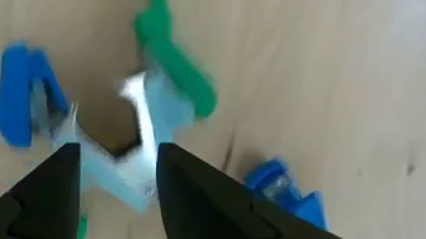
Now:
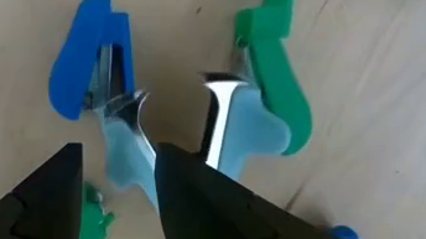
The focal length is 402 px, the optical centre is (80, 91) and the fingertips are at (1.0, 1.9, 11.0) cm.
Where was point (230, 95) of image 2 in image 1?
[143, 88]
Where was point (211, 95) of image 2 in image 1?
[128, 97]
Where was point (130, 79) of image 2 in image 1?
[62, 101]
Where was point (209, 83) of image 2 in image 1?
[124, 86]
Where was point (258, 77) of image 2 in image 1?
[162, 66]
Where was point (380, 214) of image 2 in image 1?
[301, 138]
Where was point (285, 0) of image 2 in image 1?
[162, 1]
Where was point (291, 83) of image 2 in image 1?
[188, 66]
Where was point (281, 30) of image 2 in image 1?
[169, 23]
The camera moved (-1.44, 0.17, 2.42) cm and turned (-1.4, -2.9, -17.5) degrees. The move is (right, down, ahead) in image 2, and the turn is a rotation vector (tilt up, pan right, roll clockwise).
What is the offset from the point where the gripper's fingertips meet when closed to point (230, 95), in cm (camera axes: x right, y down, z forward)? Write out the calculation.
Same point in image 1: (143, 88)
Lens distortion: small
Corrected for the turn = (143, 88) rotated by (1.4, 2.9, 17.5) degrees = (163, 101)
Disparity in x = 163 - 230 = -67 px
Pixels from centre = 163 - 80 = 83 px
Depth = (focal length * move right - pixels from centre * move ahead) / disparity = (402 * (-1.44) - 83 * 2.42) / (-67) = (-578.88 - 200.86) / (-67) = -779.74 / (-67) = 11.6 cm
Right of the camera = (x - centre x) * depth / focal length = (230 - 80) * 11.6 / 402 = 4.3 cm
Down from the camera = (y - centre y) * depth / focal length = (95 - 91) * 11.6 / 402 = 0.1 cm
From the fingertips = (right, down, depth) - fingertips = (4.3, 0.1, 11.6) - (1.0, 1.9, 11.0) = (3.3, -1.8, 0.6) cm
Between the fingers? maybe
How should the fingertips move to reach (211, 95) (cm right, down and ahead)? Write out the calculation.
Same point in image 1: (128, 97)
Lens distortion: small
Corrected for the turn = (128, 97) rotated by (1.4, 2.9, 17.5) degrees = (146, 105)
Disparity in x = 146 - 211 = -65 px
Pixels from centre = 146 - 80 = 66 px
Depth = (focal length * move right - pixels from centre * move ahead) / disparity = (402 * (-1.44) - 66 * 2.42) / (-65) = (-578.88 - 159.72) / (-65) = -738.6 / (-65) = 11.4 cm
Right of the camera = (x - centre x) * depth / focal length = (211 - 80) * 11.4 / 402 = 3.7 cm
Down from the camera = (y - centre y) * depth / focal length = (95 - 91) * 11.4 / 402 = 0.1 cm
From the fingertips = (right, down, depth) - fingertips = (3.7, 0.1, 11.4) - (1.0, 1.9, 11.0) = (2.7, -1.8, 0.4) cm
Between the fingers? maybe
